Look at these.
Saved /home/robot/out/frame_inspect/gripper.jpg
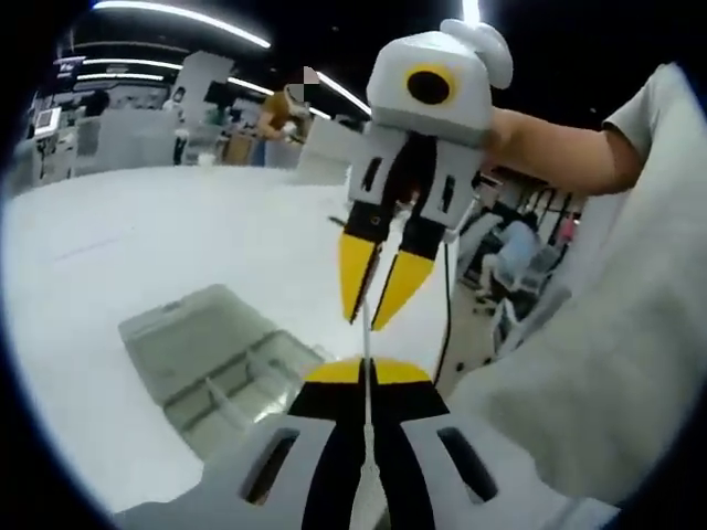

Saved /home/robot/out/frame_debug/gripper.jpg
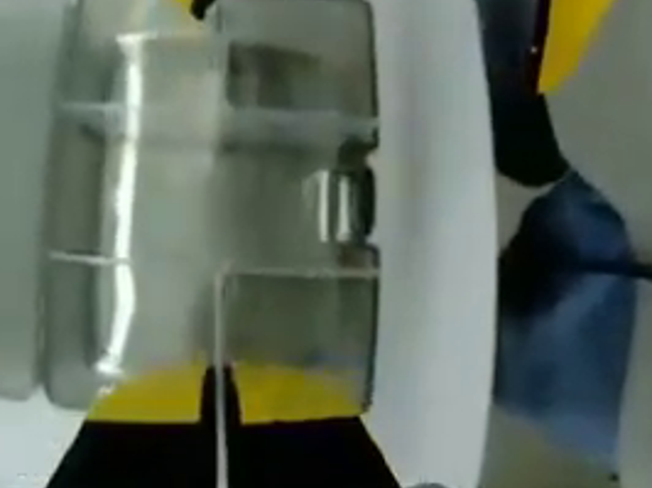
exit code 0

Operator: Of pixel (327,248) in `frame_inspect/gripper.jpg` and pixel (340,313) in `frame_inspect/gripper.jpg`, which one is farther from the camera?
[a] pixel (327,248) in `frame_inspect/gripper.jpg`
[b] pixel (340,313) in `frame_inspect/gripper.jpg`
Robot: [a]
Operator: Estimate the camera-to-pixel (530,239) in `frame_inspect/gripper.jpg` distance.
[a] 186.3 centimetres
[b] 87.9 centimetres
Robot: [a]
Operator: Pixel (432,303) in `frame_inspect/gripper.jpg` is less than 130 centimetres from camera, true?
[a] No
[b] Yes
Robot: [b]
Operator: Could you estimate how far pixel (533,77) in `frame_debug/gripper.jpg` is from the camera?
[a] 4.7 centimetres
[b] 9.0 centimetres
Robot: [b]
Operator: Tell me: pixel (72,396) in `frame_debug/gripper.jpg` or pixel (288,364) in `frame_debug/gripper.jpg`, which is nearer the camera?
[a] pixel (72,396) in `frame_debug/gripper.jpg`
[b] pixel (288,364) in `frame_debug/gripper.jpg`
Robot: [a]
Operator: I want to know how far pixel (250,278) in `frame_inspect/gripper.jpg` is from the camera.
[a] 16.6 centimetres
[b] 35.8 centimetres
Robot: [b]
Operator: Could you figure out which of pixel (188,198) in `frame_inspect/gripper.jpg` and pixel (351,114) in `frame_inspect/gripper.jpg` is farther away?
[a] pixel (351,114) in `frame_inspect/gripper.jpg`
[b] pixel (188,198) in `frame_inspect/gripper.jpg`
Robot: [a]
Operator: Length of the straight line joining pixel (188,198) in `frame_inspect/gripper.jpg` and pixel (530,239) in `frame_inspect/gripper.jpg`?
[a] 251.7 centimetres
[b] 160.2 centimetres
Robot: [a]
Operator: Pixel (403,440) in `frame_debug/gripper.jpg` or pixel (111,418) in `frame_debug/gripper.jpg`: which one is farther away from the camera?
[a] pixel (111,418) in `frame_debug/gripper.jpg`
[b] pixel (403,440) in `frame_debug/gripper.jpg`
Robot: [b]
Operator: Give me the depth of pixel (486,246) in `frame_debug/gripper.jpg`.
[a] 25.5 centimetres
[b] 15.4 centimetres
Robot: [a]
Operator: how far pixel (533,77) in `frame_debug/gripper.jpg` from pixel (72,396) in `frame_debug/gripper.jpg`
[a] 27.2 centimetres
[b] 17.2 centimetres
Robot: [b]
